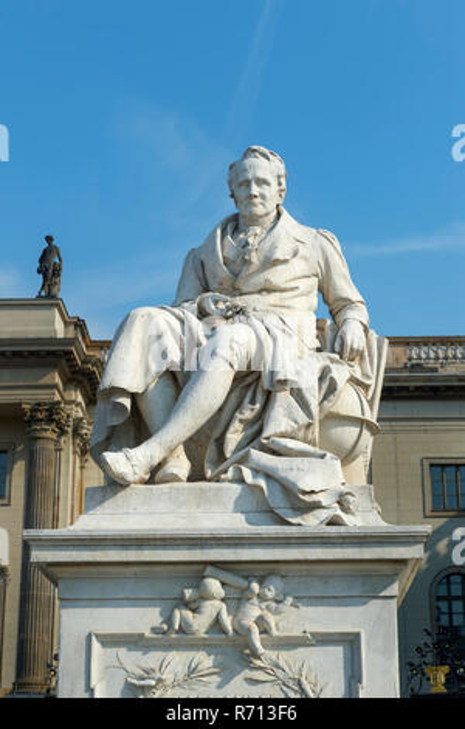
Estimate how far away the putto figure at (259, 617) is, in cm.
564.1
